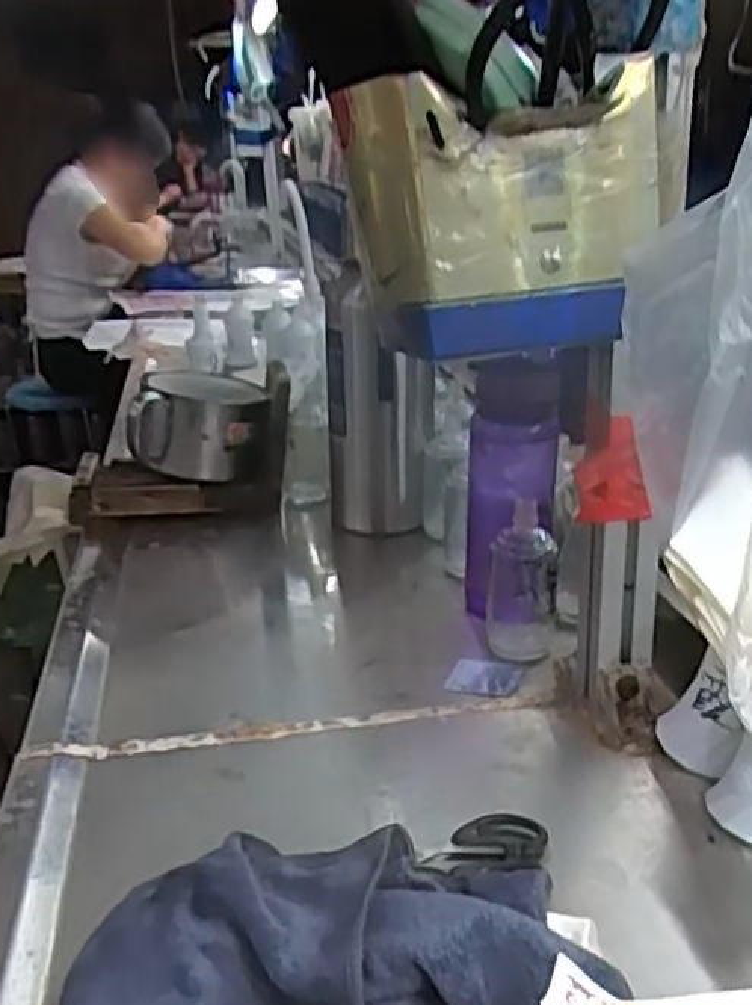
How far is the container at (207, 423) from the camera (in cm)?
104.5
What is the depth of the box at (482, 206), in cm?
55.0
